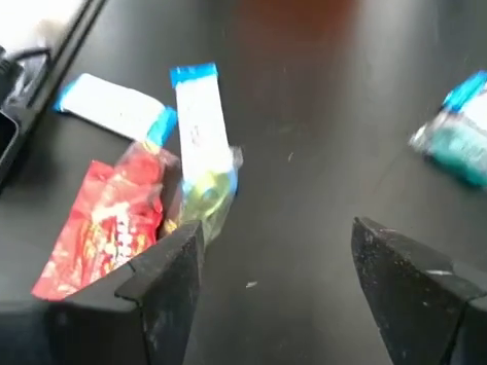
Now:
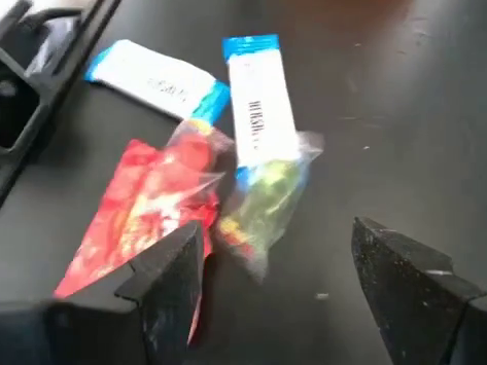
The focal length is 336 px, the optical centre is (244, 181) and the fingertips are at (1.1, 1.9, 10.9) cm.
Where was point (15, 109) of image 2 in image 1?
out of view
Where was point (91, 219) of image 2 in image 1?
[61, 228]
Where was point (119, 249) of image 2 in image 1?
[84, 253]
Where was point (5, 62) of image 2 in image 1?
out of view
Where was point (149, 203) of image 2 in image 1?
[107, 211]
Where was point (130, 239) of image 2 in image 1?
[92, 243]
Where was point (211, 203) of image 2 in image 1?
[158, 209]
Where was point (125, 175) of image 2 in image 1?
[88, 189]
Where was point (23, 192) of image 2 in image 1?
[2, 209]
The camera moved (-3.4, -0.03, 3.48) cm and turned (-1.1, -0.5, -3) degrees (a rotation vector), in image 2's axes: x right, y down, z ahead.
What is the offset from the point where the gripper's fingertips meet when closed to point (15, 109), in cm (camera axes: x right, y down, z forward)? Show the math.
In image 1: out of view, so can't triangulate
Depth by eye ~ 17.6 cm
Right of the camera = (x - centre x) * depth / focal length = (15 - 244) * 17.6 / 336 = -12.0 cm
Down from the camera = (y - centre y) * depth / focal length = (109 - 181) * 17.6 / 336 = -3.8 cm
Offset = (right, down, depth) - fingertips = (-12.0, -3.8, 17.6) - (1.1, 1.9, 10.9) = (-13.1, -5.7, 6.7) cm
Between the fingers? no
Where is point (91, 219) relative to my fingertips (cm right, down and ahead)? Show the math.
In image 1: (61, 228)
Lens distortion: small
With the camera's turn undone = (61, 228) rotated by (1.1, 0.5, 3) degrees = (63, 212)
Disparity in x = 63 - 91 = -28 px
Pixels from centre = 63 - 244 = -181 px
Depth = (focal length * move right - pixels from centre * move ahead) / disparity = (336 * (-3.4) - (-181) * 3.48) / (-28) = (-1142.4 - (-629.88)) / (-28) = -512.52 / (-28) = 18.3 cm
Right of the camera = (x - centre x) * depth / focal length = (91 - 244) * 18.3 / 336 = -8.3 cm
Down from the camera = (y - centre y) * depth / focal length = (219 - 181) * 18.3 / 336 = 2.1 cm
Offset = (right, down, depth) - fingertips = (-8.3, 2.1, 18.3) - (1.1, 1.9, 10.9) = (-9.4, 0.2, 7.4) cm
Between the fingers? no
